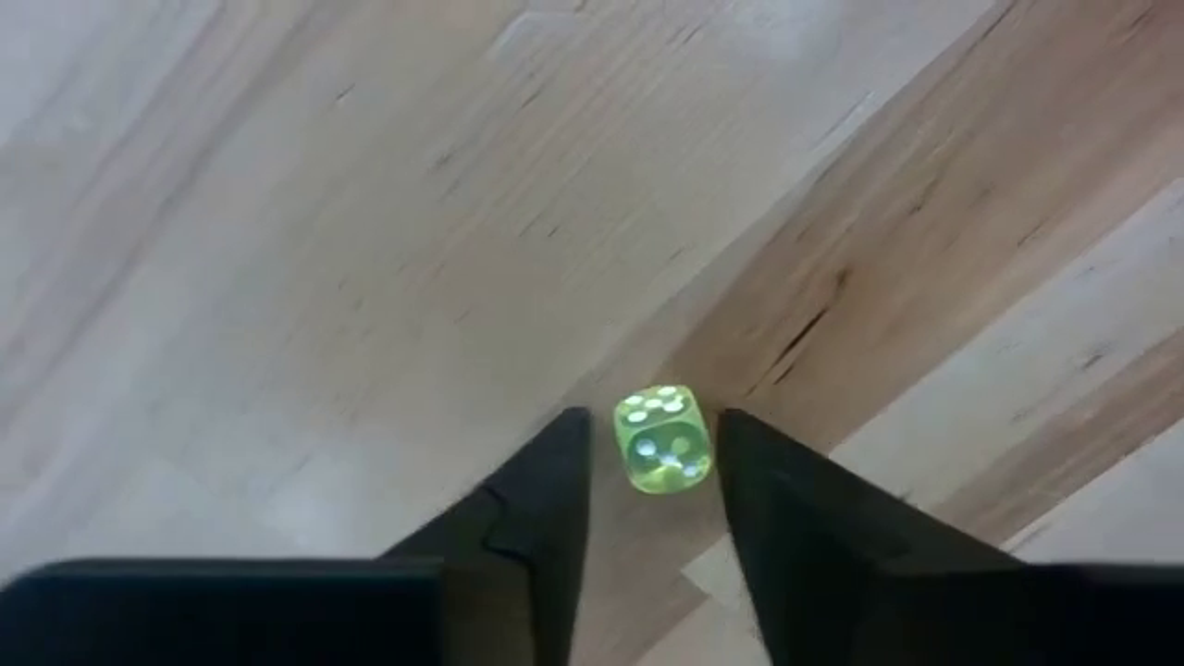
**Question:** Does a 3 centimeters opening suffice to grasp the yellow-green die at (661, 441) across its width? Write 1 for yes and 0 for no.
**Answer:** 1

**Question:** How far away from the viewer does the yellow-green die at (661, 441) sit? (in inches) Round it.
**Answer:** about 4 inches

